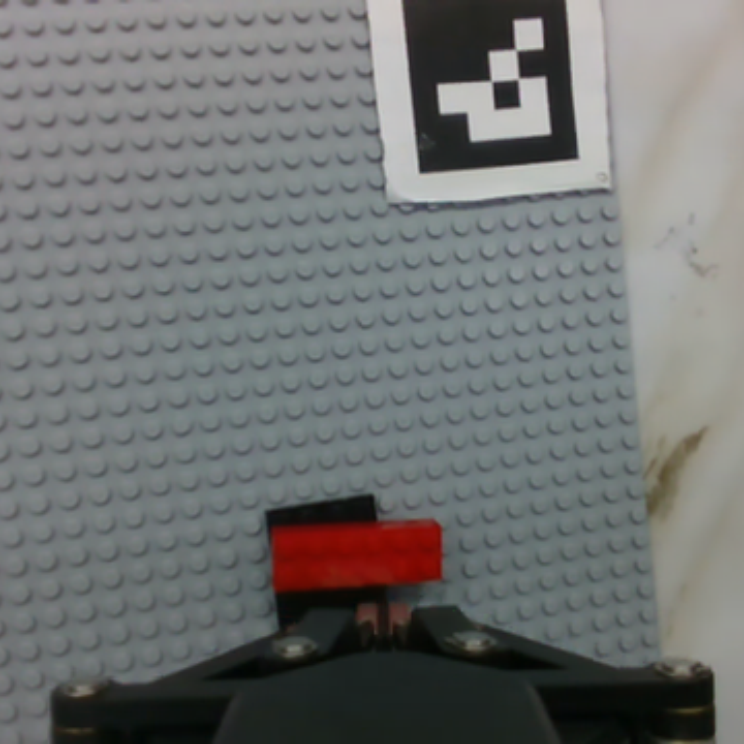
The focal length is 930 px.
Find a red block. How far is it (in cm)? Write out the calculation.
Location: (360, 554)
Edge pixels: (274, 559), (441, 551)
Size in pixels = sqrt((441 - 274)**2 + (559 - 551)**2) = 167 px
True size ~ 4.8 cm
Distance = focal length * true size / size in pixels = 930 * 4.8 / 167 = 26.7 cm
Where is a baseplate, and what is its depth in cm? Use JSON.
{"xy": [112, 333], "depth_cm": 25.9}
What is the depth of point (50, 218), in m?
0.254
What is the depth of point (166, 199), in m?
0.261
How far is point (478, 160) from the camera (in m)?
0.278
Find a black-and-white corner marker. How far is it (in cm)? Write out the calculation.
Location: (488, 65)
Edge pixels: (376, 102), (605, 93)
Size in pixels = sqrt((605 - 376)**2 + (102 - 93)**2) = 229 px
True size ~ 7.1 cm
Distance = focal length * true size / size in pixels = 930 * 7.1 / 229 = 28.8 cm
